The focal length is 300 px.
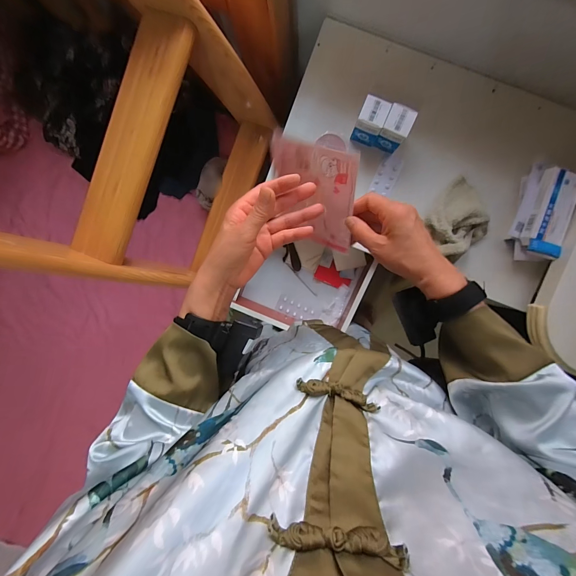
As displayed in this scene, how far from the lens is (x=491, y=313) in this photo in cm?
30.8

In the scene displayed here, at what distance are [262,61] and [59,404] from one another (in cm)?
114.2

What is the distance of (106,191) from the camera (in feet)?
1.388

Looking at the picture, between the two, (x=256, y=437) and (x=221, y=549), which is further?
(x=256, y=437)

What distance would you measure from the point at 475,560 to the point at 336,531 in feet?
0.274

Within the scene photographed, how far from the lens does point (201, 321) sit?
0.331 m

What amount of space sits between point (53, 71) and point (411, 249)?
1047mm

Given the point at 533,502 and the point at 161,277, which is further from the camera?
the point at 161,277

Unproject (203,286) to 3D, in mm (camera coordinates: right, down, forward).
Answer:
(-94, -1, 330)

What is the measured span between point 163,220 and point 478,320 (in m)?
0.842

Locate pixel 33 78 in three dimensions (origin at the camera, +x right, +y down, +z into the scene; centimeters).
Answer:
(-69.0, -56.6, 80.3)

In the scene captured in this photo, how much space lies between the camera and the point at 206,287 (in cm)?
32.9

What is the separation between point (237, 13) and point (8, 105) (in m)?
0.749

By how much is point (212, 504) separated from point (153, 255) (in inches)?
32.53

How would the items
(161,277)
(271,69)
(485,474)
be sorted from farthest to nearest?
(271,69) > (161,277) > (485,474)

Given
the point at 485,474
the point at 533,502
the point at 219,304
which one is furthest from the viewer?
the point at 219,304

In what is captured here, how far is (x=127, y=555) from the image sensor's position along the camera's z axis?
0.503 feet

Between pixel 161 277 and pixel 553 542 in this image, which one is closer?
pixel 553 542

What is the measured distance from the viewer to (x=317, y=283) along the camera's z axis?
719 mm

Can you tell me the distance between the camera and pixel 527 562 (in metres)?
0.179

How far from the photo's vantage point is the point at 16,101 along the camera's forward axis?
0.829 metres

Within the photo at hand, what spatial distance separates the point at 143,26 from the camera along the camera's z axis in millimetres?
405

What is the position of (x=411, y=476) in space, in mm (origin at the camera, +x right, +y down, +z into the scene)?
(95, 146, 230)
